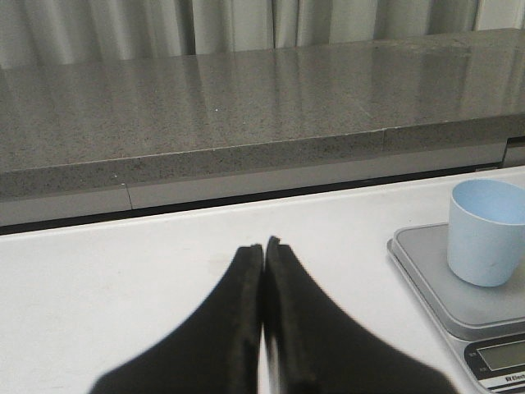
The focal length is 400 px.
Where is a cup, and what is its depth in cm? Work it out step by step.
Pixel: (486, 252)
Endpoints: (486, 179), (486, 286)
Size in the image = 286 - 179 = 107 px
Real size ≈ 10.2 cm
Depth = focal length × real size / size in the image = 400 × 10.2 / 107 = 38.1 cm
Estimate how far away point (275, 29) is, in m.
1.117
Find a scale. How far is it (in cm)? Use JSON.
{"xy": [480, 320], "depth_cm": 35.8}
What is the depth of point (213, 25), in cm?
108.9
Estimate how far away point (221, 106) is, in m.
0.700
